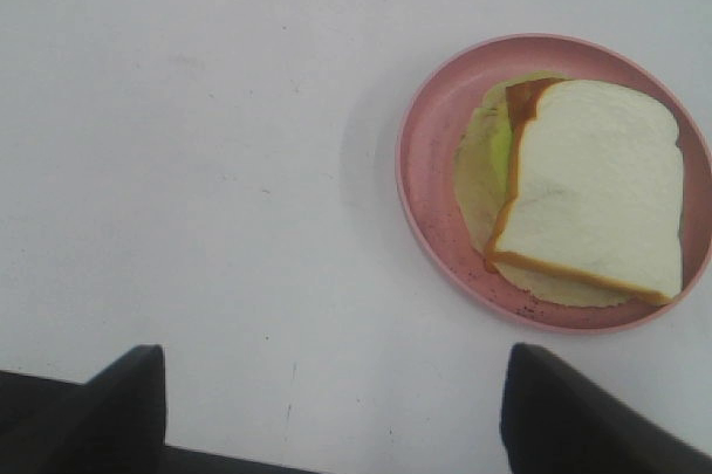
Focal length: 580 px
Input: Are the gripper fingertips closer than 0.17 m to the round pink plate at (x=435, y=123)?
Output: no
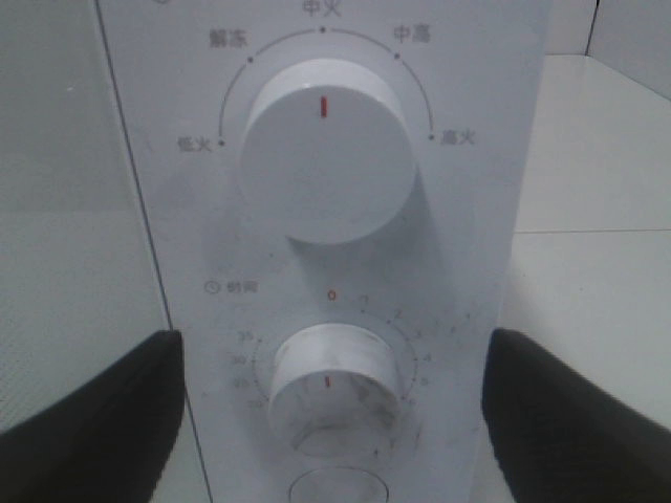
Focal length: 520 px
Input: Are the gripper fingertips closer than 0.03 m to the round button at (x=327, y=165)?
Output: no
